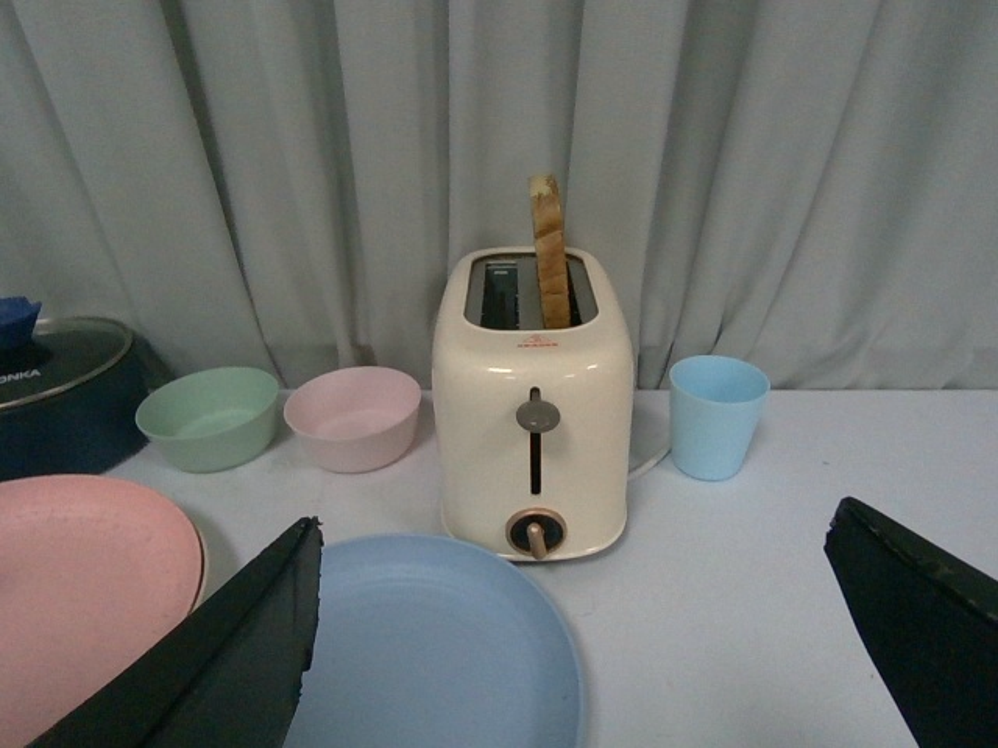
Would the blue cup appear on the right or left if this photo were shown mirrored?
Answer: left
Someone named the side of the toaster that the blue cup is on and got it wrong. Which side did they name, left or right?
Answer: left
